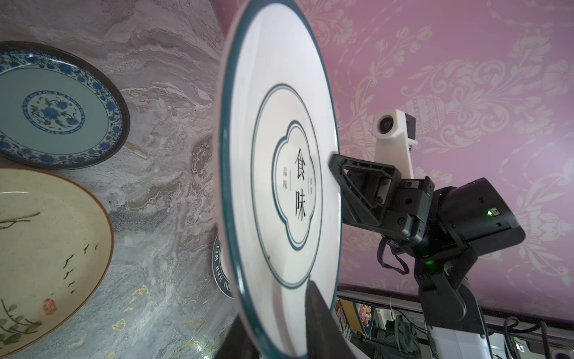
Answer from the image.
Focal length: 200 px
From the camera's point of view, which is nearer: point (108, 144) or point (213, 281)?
point (108, 144)
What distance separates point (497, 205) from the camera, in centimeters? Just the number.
20.9
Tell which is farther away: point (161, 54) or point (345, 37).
point (345, 37)
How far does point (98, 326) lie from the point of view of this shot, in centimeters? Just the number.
27.7
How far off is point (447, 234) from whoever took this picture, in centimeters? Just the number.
24.3
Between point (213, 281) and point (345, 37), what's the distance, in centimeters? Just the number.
57.6
